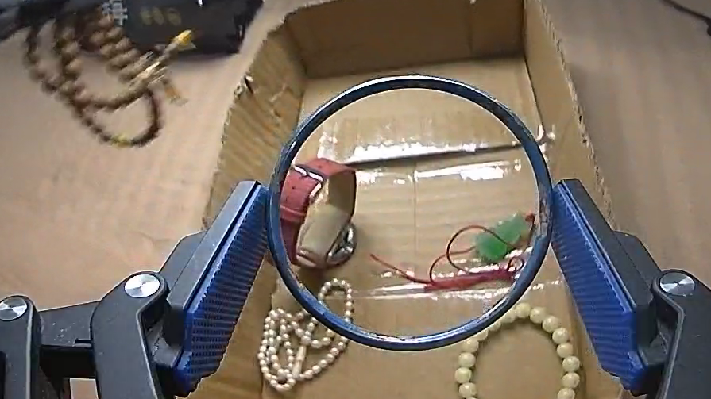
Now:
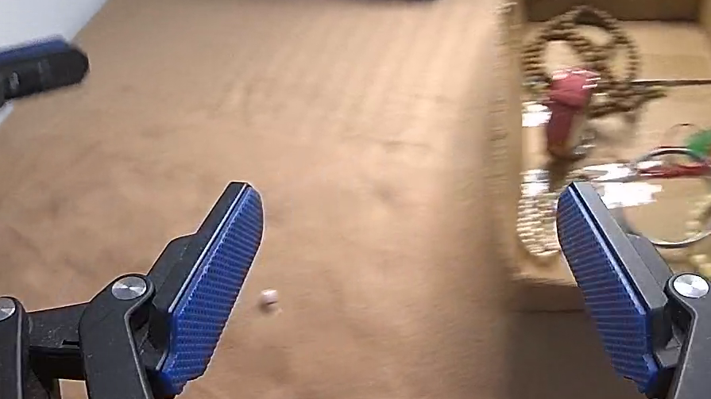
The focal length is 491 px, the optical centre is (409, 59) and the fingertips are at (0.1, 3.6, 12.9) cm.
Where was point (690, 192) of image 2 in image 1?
[473, 309]
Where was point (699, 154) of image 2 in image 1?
[492, 255]
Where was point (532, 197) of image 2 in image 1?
[276, 316]
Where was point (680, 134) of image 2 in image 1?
[472, 225]
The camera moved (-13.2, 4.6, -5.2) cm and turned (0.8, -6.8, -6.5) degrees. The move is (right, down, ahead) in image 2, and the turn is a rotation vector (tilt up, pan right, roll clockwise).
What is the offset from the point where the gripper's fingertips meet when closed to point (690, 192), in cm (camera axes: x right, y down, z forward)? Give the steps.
Same point in image 1: (473, 309)
Lens distortion: too large to triangulate
Depth ≈ 26.1 cm
Right of the camera ≈ 17.5 cm
Down from the camera ≈ 8.3 cm
From the fingertips = (right, down, depth) - fingertips = (17.5, 8.3, 26.1) - (0.1, 3.6, 12.9) = (17.4, 4.7, 13.2) cm
Between the fingers? no
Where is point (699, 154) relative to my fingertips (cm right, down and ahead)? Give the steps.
Same point in image 1: (492, 255)
Lens distortion: too large to triangulate
Depth ≈ 27.7 cm
Right of the camera ≈ 19.1 cm
Down from the camera ≈ 6.2 cm
From the fingertips = (right, down, depth) - fingertips = (19.1, 6.2, 27.7) - (0.1, 3.6, 12.9) = (19.0, 2.6, 14.8) cm
Between the fingers? no
